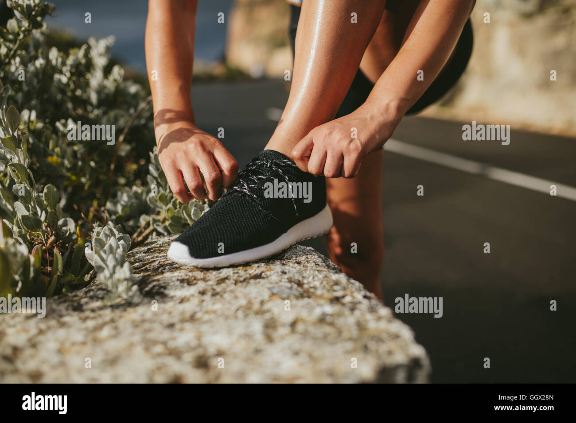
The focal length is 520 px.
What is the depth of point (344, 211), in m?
1.01
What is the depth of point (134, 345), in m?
0.54
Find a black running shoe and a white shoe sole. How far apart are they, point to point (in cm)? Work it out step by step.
Black running shoe: at (257, 215), depth ≈ 70.7 cm
White shoe sole: at (259, 251), depth ≈ 69.6 cm
Gap in the image plane ≈ 4.9 cm
Depth gap = 70.7 - 69.6 = 1.1 cm
Straight-line distance = sqrt(gap in the image plane^2 + depth gap^2) = sqrt(4.9^2 + 1.1^2) = 5.0 cm
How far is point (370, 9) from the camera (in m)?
0.73
